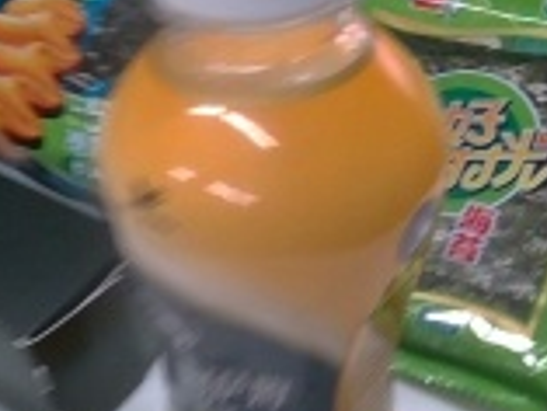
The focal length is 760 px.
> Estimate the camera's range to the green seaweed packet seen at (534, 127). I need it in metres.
0.253
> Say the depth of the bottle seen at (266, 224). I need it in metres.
0.119
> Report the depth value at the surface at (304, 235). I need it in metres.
0.120
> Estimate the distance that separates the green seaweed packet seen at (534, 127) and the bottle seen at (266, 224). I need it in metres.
0.159
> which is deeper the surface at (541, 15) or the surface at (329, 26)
surface at (541, 15)
